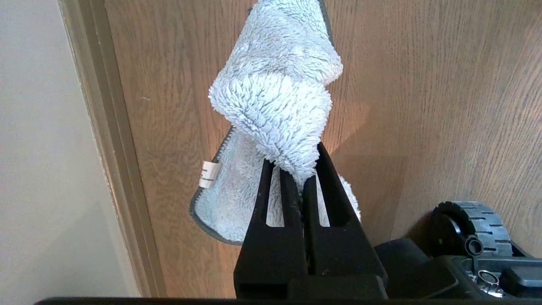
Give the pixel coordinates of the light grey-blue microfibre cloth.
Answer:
(275, 98)

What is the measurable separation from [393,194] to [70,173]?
20.75 inches

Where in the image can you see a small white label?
(208, 174)

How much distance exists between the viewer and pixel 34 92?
1.003 feet

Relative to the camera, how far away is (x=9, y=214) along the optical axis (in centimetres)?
28.6

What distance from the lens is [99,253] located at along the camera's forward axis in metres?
0.43

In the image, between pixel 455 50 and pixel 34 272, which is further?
pixel 455 50

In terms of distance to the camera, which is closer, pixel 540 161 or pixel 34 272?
pixel 34 272

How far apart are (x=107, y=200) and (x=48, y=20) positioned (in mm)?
263

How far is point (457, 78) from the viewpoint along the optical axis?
1.418 feet

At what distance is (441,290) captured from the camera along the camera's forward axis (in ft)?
1.12

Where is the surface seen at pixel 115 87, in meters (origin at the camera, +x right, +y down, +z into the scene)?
(-0.243, -0.106, 0.427)

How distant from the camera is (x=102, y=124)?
41.4 cm

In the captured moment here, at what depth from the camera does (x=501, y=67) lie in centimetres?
42.4

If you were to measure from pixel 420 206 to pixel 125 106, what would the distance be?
0.57 meters

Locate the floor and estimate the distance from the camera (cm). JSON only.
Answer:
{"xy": [423, 84], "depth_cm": 43.7}

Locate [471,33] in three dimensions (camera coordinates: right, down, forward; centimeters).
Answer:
(29.9, -18.2, 40.6)

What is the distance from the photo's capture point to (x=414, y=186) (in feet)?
1.68

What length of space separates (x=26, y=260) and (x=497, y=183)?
2.383 ft

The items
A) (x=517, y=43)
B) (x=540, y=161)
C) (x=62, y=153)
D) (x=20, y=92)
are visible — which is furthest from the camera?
(x=540, y=161)
